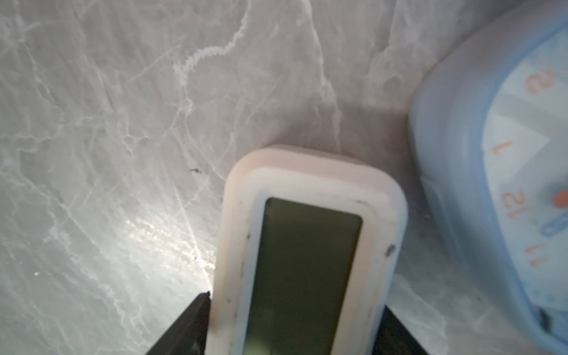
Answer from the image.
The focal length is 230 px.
Is pixel (554,271) more in the foreground than pixel (146,336)? Format: JSON
Answer:
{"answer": true}
Is pixel (196,294) more in the foreground than pixel (548,309)? Format: JSON
Answer:
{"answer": false}
Is pixel (423,295) less than 200mm out from the lens? Format: JSON
Answer:
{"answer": true}
Could you check if pixel (249,14) is closer to the camera than 50mm? Format: JSON
Answer:
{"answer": false}
How far is pixel (286,105) from where the picture was taken? In mm, please. Format: JSON
Answer:
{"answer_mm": 91}
